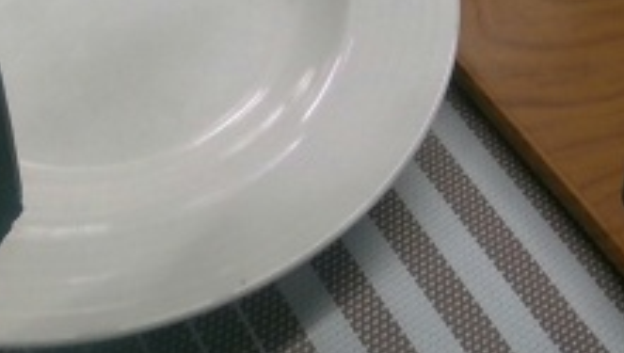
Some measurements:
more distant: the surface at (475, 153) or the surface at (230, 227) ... surface at (475, 153)
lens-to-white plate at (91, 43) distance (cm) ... 18.5
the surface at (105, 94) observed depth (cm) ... 17.8
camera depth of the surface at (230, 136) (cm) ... 17.5
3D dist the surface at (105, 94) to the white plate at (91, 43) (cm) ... 1.9
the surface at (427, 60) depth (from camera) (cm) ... 16.5
